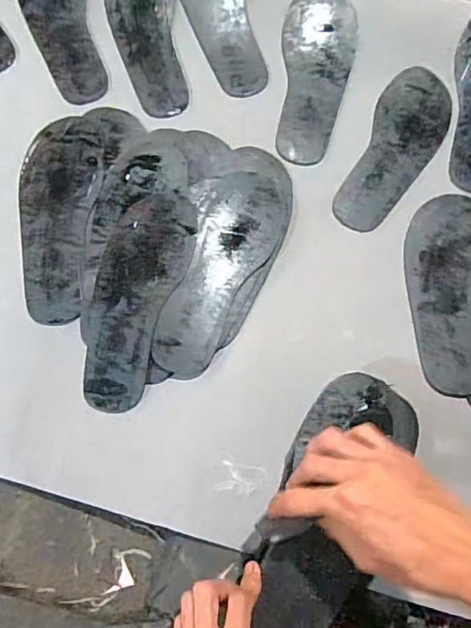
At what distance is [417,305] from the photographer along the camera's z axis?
59.2 centimetres

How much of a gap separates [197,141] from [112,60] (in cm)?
15.8

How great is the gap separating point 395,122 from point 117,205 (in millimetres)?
356

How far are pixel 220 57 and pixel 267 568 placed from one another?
1.948ft

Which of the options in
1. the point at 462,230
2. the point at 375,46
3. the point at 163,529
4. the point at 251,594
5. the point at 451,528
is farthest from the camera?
the point at 375,46

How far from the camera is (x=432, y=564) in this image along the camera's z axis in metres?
0.339

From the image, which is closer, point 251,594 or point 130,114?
point 251,594

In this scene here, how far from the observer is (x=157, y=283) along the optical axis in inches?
21.94

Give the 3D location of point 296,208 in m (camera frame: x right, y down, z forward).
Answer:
(0.070, -0.123, 0.625)

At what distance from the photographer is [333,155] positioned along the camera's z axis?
65.2 cm

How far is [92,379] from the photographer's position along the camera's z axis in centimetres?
53.8

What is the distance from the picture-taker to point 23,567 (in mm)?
499

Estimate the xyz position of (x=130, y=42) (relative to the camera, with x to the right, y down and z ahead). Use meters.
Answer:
(-0.134, -0.340, 0.661)

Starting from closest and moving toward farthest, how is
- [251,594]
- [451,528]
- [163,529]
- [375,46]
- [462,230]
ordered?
1. [451,528]
2. [251,594]
3. [163,529]
4. [462,230]
5. [375,46]

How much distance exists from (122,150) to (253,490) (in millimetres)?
408

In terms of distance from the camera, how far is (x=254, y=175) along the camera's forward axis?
61.9 centimetres

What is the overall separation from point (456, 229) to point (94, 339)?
42.5 cm

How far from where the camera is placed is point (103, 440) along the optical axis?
1.762 ft

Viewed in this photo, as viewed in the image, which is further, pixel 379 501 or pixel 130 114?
pixel 130 114

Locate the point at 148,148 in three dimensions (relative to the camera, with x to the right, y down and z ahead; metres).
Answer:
(-0.105, -0.193, 0.615)

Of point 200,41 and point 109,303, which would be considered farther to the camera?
point 200,41

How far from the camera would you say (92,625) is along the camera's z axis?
1.601 feet

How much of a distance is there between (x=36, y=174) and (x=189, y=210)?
0.621 feet
